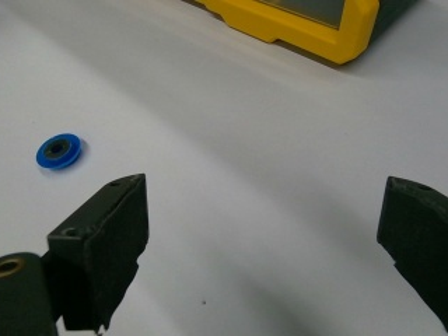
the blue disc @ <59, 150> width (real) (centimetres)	2.8
